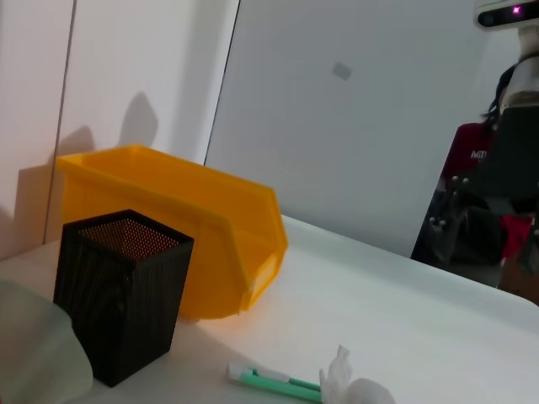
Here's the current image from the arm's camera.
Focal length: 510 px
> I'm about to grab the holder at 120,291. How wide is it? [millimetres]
Close to 99 mm.
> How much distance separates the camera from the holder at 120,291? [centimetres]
Maybe 36.7 cm.
